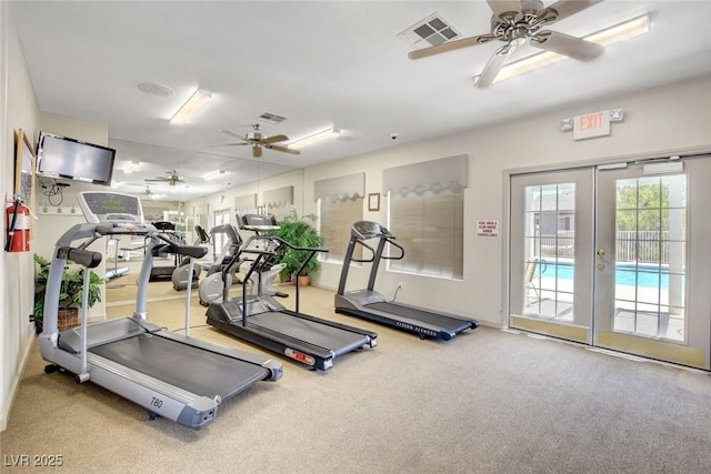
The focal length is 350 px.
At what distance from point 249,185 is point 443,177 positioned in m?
4.19

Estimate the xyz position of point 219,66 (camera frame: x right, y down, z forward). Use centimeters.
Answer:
(-127, -159, 324)

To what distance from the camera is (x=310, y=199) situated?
7984mm

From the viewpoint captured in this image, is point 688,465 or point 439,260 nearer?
point 688,465

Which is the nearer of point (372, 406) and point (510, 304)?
point (372, 406)

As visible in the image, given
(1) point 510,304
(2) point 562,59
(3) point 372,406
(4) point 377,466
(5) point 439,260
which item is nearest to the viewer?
(4) point 377,466

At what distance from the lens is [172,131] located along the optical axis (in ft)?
17.0

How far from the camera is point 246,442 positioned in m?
2.17

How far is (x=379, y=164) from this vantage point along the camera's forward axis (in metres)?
6.47

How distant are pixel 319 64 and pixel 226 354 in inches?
109

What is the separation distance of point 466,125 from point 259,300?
3.78 m

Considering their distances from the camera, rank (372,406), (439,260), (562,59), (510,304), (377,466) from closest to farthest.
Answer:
(377,466)
(372,406)
(562,59)
(510,304)
(439,260)

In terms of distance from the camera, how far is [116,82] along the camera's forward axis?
11.7 feet

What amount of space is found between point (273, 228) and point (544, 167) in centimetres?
372

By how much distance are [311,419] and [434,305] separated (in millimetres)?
3479

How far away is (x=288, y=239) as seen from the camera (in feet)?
24.5

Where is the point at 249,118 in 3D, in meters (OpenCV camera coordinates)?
(-1.43, -1.60, 4.69)

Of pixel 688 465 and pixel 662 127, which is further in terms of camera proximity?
pixel 662 127

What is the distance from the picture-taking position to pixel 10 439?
2.12 meters

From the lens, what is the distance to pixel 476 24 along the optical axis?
2.62 m

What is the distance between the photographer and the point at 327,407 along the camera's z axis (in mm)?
2594

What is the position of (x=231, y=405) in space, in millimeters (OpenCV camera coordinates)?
(-919, 1252, 2580)

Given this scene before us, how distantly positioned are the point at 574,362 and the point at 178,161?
261 inches
